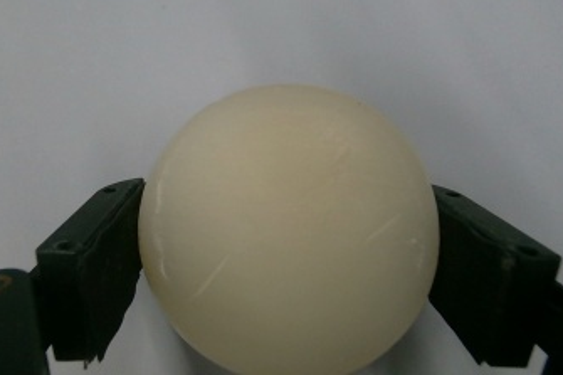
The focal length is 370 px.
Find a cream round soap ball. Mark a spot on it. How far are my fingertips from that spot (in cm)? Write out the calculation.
Where the fingertips would meet: pixel (266, 194), depth ≈ 11.2 cm
Cream round soap ball: pixel (289, 227), depth ≈ 6.3 cm
Ahead = object depth − fingertip depth = 6.3 − 11.2 = -4.9 cm
Right of the fingertips ≈ 0.0 cm
Down from the fingertips ≈ 0.3 cm
Distance = √(ahead² + right² + down²) = √((-4.9)² + 0.0² + 0.3²) = 4.9 cm
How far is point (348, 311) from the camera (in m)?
0.060
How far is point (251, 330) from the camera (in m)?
0.061
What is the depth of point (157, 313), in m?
0.109
